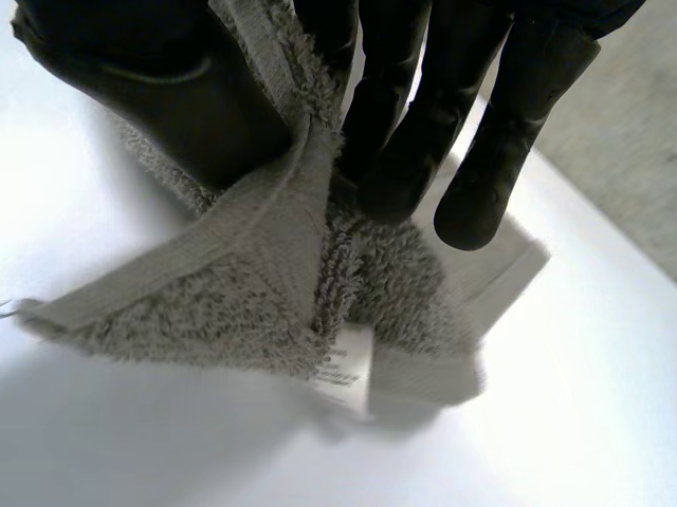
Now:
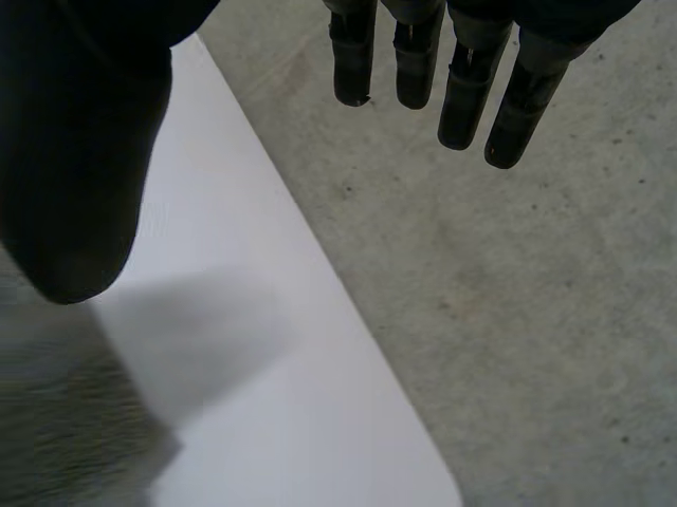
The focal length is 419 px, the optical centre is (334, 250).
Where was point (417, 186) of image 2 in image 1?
[620, 46]
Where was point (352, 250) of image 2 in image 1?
[556, 132]
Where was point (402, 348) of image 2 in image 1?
[629, 210]
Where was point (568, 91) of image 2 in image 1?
out of view
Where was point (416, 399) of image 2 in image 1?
[654, 255]
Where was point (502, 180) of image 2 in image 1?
out of view
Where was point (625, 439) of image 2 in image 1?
out of view
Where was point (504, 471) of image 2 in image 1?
out of view
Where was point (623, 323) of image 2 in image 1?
out of view
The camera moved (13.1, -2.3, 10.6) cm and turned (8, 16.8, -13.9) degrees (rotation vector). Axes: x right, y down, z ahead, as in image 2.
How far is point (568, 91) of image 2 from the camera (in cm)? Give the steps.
Match in image 1: out of view, so can't triangulate
Depth ≈ 46.7 cm
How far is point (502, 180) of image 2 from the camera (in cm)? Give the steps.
Match in image 1: out of view, so can't triangulate
Depth ≈ 50.3 cm
